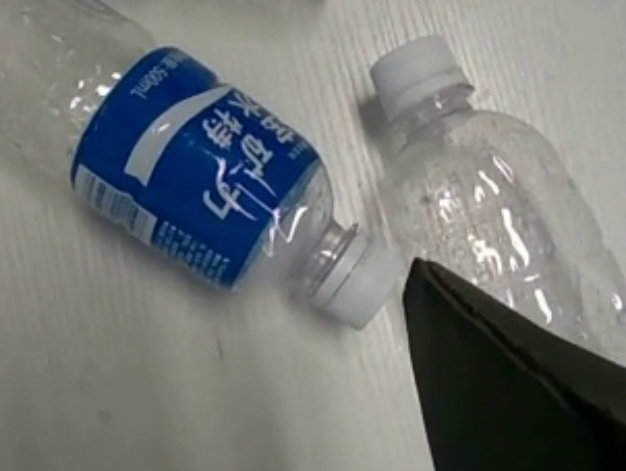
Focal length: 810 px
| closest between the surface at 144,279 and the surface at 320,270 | the surface at 320,270 |
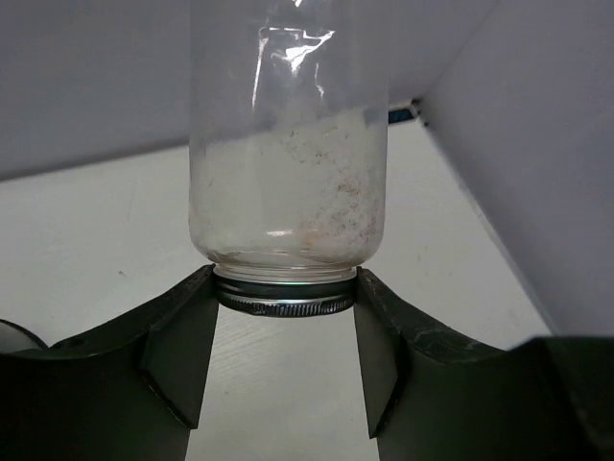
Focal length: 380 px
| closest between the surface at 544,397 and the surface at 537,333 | the surface at 544,397 |
